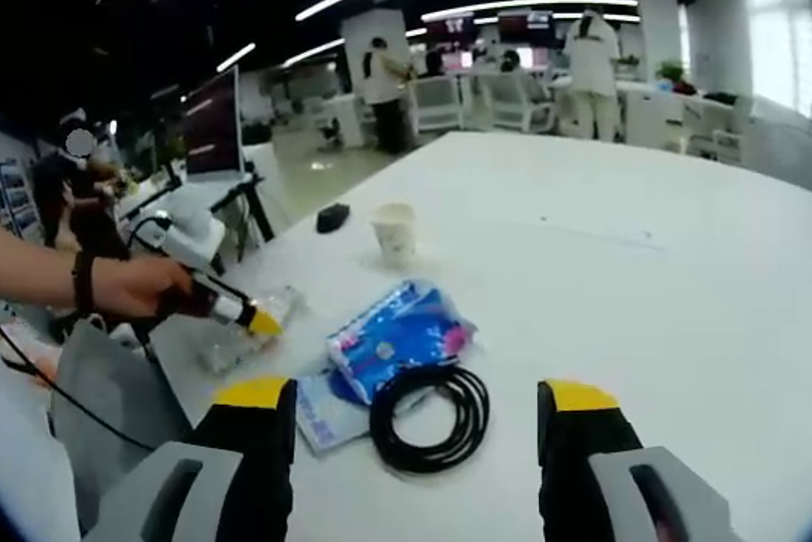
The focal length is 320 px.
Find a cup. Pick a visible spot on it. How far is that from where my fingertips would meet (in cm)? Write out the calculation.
Where the fingertips would meet: pixel (435, 362), depth ≈ 12.8 cm
Cup: pixel (402, 250), depth ≈ 47.6 cm
Forward = object depth − fingertip depth = 47.6 − 12.8 = 34.8 cm
Right of the fingertips ≈ -2.2 cm
Down from the fingertips ≈ -3.1 cm
Straight-line distance = √(forward² + right² + down²) = √(34.8² + (-2.2)² + (-3.1)²) = 35.0 cm
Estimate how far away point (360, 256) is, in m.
0.55
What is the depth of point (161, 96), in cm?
354.7
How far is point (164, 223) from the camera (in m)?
0.29
